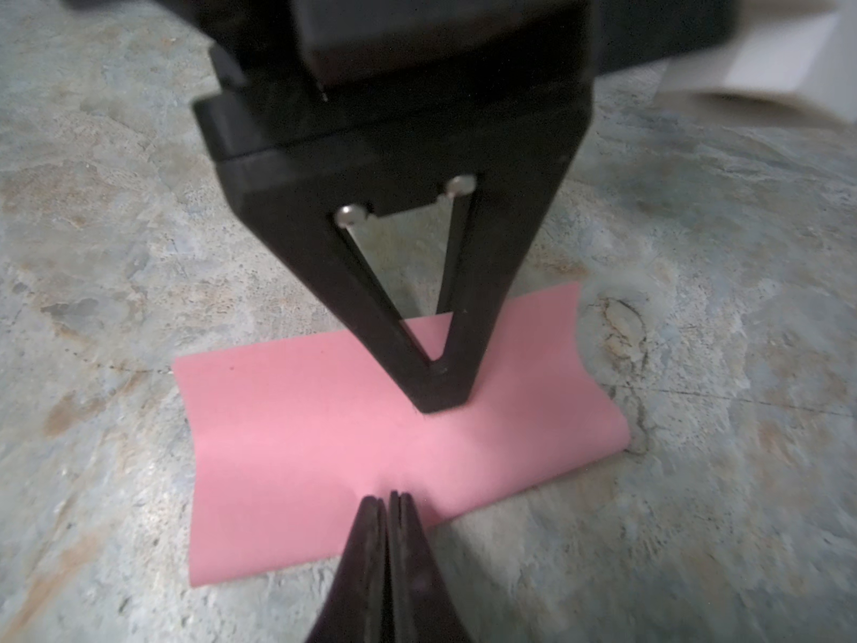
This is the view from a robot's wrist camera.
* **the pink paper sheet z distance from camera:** 0.11 m.
